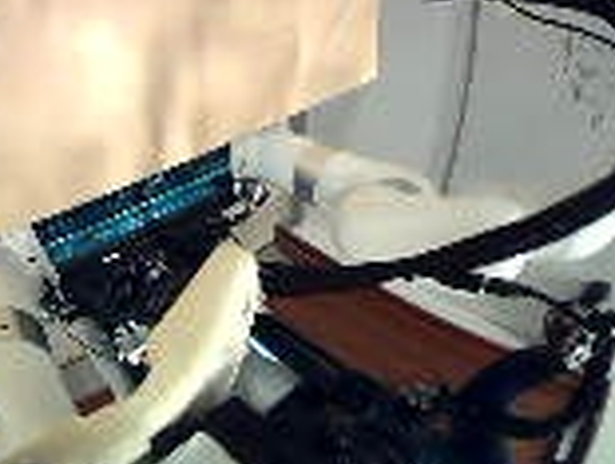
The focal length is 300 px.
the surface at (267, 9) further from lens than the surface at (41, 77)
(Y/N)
Y

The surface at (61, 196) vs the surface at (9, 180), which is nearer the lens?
the surface at (9, 180)

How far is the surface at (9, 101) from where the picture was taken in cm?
approx. 18.1 centimeters

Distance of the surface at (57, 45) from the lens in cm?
approx. 18.4 centimeters

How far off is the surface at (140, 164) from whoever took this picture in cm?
approx. 33.1 centimeters

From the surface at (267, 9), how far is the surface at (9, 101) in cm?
approx. 35.4 centimeters

